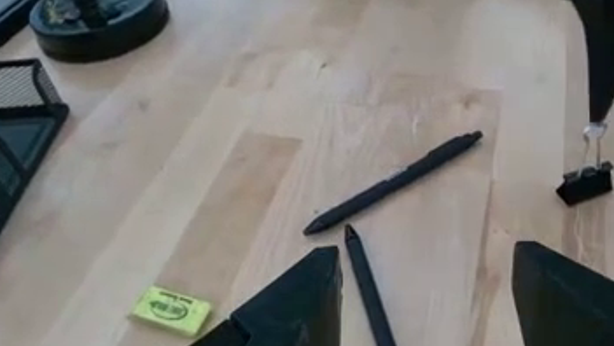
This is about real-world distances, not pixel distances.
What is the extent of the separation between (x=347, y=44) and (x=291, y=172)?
161mm

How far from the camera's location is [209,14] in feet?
1.90

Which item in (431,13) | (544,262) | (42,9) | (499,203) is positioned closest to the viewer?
(544,262)

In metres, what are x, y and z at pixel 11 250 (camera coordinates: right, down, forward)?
(-0.191, 0.051, 0.392)

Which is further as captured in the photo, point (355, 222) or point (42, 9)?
point (42, 9)

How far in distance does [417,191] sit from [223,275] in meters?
0.13

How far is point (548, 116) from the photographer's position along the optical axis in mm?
399

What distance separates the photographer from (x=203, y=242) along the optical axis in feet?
1.21

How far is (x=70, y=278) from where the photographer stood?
14.42 inches

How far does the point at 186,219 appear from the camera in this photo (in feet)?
1.27

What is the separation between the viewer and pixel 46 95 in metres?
0.47

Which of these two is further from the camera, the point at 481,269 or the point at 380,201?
the point at 380,201

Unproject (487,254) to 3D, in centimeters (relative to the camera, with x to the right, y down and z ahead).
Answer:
(10.6, 4.8, 32.5)

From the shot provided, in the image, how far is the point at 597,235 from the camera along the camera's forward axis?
32.0 centimetres

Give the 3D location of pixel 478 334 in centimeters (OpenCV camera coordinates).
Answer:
(9.0, 8.5, 29.2)

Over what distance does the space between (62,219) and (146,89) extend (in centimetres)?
14.3

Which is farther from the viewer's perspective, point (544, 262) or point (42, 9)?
point (42, 9)

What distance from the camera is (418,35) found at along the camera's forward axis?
49.6 cm

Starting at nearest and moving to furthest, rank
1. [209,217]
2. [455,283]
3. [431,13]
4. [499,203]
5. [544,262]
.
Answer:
[544,262]
[455,283]
[499,203]
[209,217]
[431,13]

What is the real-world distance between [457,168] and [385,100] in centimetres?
9.2

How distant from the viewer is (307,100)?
0.46 metres

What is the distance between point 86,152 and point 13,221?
2.82 inches

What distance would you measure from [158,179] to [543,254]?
1.167 ft
